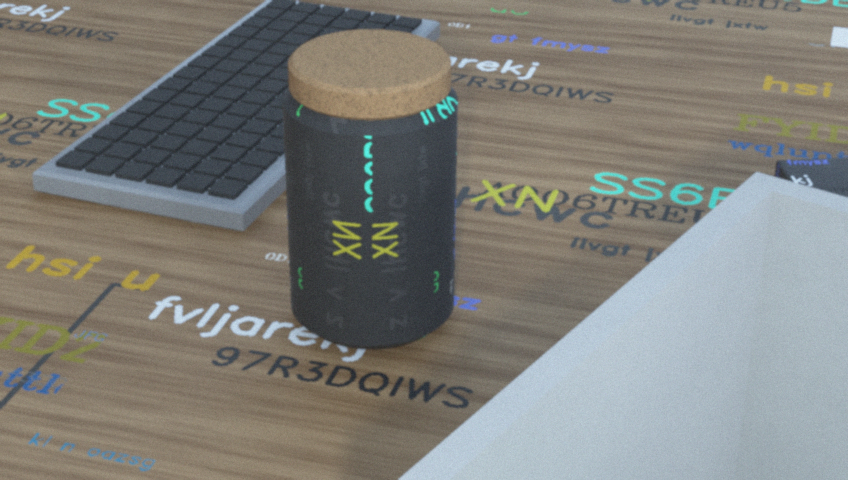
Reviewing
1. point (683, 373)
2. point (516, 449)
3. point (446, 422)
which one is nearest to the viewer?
point (516, 449)

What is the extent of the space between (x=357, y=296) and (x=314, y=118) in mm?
86

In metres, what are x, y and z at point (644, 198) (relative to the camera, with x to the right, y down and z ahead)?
(0.123, -0.023, 0.856)

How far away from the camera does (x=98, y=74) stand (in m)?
1.00

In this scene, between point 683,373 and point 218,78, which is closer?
point 683,373

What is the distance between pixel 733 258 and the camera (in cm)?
48.0

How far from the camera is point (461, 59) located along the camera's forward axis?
1.03 metres

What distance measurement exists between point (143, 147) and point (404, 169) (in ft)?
0.84

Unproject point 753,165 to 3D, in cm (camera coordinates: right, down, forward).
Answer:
(19.2, -4.3, 89.4)

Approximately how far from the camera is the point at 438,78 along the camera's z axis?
668 mm

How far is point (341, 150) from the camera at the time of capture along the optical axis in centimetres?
66.4

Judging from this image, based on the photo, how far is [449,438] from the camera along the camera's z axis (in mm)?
375

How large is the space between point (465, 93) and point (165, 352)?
0.34 meters

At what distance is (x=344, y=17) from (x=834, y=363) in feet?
2.01

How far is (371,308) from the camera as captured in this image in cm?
70.2

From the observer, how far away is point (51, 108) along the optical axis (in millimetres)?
957

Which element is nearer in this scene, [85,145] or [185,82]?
[85,145]
